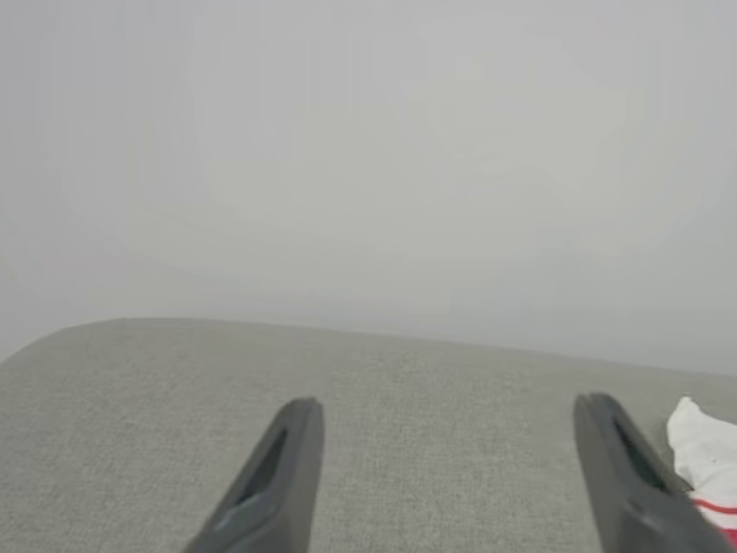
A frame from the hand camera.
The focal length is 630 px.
**Question:** Range to the spot at [462, 265]? Roughly is fine.
**Answer:** From the viewpoint of this photo, the spot at [462, 265] is 590 mm away.

**Question:** Not the pixel distance, the real one: how far is the spot at [66, 151] from the spot at [108, 9]? Roughly is fine.
**Answer:** In the real scene, the spot at [66, 151] and the spot at [108, 9] are separated by 126 mm, point to point.

**Question:** What distance is there between the spot at [148, 76] and the spot at [702, 237]? Roughly is fine.
**Answer:** A string stretched from the spot at [148, 76] to the spot at [702, 237] would measure 504 mm.

**Question:** Measure the spot at [462, 265] to the spot at [521, 257], straight line. Roughly is fine.
**Answer:** Taking depth into account, the spot at [462, 265] and the spot at [521, 257] are 56 mm apart.

**Question:** Say the depth of the spot at [661, 309]. Roughly is fine.
**Answer:** In camera coordinates, the spot at [661, 309] has a depth of 589 mm.

**Question:** How far is the spot at [148, 76] from where the picture was taken? Roughly is fine.
**Answer:** Looking through the camera, the spot at [148, 76] is about 552 mm away.

